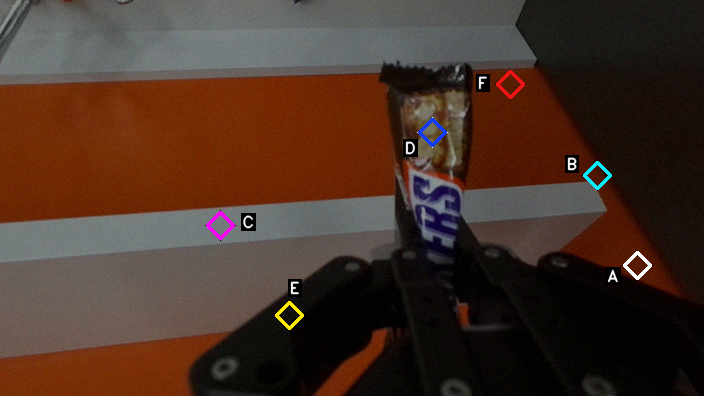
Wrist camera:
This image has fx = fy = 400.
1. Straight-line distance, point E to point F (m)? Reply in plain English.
The vector from point E to point F has a length of 0.657 m.
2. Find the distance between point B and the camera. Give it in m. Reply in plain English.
The range from the camera to point B is 0.559 m.
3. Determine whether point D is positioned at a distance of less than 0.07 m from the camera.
No
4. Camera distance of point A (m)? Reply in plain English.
The camera sees point A at a depth of 0.483 m.
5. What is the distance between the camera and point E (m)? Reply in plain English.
Measured from the camera, point E is 0.100 m away.
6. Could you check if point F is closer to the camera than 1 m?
Yes
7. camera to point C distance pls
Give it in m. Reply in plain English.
Point C appears at a camera distance of 0.250 m.
